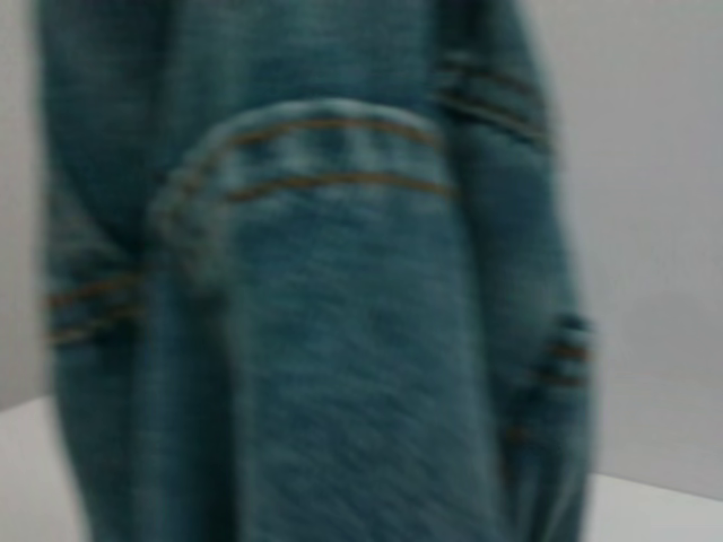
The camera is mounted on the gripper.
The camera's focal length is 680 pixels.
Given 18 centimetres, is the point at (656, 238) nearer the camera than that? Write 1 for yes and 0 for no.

0

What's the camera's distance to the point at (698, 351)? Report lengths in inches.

It's about 14 inches away.

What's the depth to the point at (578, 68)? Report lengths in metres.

Close to 0.34 metres.

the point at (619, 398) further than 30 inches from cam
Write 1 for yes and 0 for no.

0

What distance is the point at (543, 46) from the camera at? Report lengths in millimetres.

Roughly 346 millimetres.

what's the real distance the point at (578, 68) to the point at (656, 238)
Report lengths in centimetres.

Around 9 centimetres, point to point.

